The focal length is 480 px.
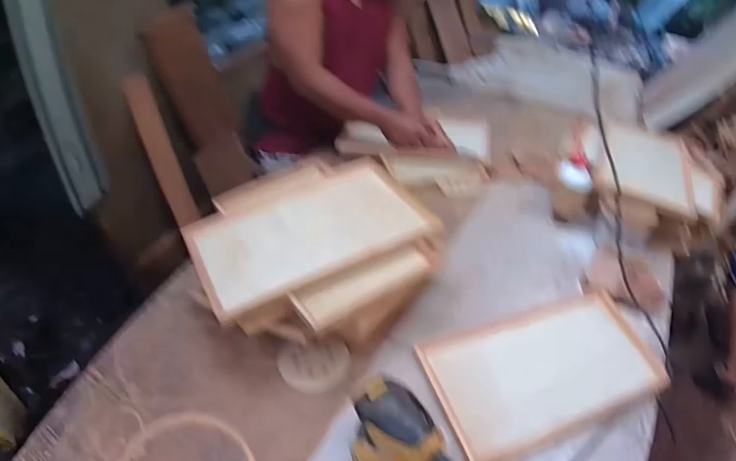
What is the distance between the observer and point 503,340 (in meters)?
0.778

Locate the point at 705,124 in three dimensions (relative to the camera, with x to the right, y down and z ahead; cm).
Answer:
(209.5, -76.7, 242.2)

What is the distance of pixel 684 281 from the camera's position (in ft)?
5.125

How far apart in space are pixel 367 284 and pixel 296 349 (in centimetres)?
19.2

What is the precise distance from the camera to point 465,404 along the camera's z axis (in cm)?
68.4

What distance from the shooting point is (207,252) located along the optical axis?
2.485ft

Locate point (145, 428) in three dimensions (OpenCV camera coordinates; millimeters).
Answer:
(-383, 314, 690)

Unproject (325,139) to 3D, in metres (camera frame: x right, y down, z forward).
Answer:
(-0.116, -0.247, 1.277)

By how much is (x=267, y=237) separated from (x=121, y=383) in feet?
1.264

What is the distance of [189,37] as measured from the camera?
67.17 inches

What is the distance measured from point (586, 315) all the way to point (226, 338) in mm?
669

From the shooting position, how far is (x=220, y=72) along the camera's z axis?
1843 millimetres

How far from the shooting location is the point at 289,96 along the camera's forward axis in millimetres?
1300

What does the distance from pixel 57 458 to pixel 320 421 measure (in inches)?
19.32

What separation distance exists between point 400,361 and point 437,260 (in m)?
0.195

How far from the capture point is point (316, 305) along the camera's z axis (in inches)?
27.72

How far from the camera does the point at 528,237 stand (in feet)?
3.276

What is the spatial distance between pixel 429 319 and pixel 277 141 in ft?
2.498
